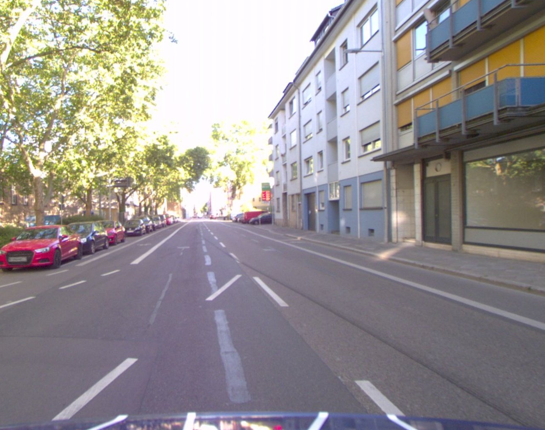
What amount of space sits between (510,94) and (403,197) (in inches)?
325

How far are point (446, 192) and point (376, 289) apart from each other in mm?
7479

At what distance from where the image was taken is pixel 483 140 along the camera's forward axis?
13.1m

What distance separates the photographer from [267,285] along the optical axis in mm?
9197

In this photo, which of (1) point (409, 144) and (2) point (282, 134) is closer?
(1) point (409, 144)

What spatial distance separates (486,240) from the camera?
13.5 m

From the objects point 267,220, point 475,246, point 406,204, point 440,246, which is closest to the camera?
point 475,246

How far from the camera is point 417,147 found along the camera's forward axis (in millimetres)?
14036

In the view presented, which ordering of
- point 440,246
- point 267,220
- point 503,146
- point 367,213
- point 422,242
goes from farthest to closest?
point 267,220 → point 367,213 → point 422,242 → point 440,246 → point 503,146

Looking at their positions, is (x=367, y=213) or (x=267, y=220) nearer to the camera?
(x=367, y=213)

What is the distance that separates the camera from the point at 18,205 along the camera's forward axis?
46135 millimetres

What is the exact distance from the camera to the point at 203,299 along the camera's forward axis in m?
7.58

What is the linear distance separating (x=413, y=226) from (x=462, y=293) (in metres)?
9.66

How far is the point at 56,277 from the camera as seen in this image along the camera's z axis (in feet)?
33.7

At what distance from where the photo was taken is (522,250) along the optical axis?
1218cm

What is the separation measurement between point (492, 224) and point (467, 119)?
4.50m

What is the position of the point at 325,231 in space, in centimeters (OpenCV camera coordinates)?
(322, 113, 2820)

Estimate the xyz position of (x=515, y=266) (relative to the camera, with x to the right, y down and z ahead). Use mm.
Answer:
(6190, 1372, 11970)

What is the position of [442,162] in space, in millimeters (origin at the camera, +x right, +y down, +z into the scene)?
(5774, -1876, 15533)

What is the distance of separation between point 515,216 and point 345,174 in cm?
1044

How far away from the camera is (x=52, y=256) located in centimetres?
1099

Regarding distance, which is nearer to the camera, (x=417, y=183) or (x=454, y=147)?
(x=454, y=147)

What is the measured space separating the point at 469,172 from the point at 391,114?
5.33 metres
